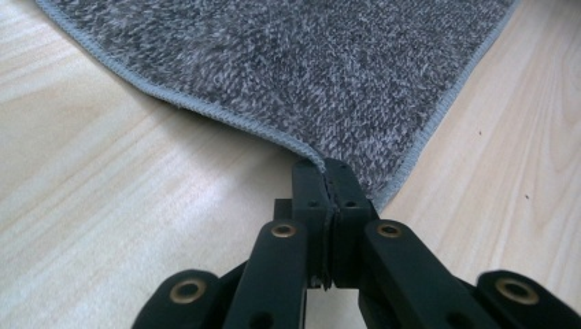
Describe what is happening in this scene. A black two-fingered gripper is pinching the corner of a fuzzy grey cloth or mat with a lighter edging. The fabric extends away from the gripper over a pale wood-grain surface.
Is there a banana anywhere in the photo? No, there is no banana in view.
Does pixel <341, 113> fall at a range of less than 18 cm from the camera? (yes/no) yes
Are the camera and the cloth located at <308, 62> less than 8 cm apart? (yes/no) no
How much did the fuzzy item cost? The photo can't show that.
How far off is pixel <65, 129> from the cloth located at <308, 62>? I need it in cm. 9.9 cm
